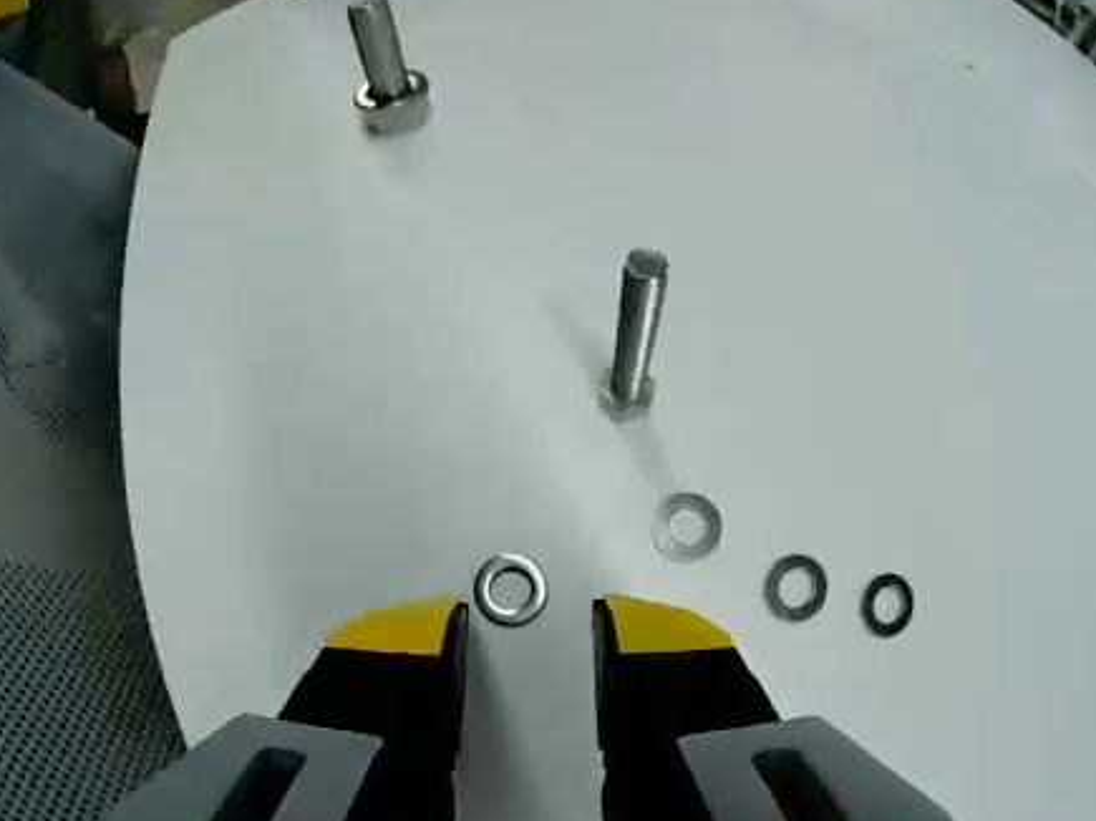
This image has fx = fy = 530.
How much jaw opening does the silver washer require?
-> 20 mm
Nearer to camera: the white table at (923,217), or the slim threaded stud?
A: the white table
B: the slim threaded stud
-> B
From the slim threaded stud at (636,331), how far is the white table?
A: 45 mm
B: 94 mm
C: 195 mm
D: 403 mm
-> C
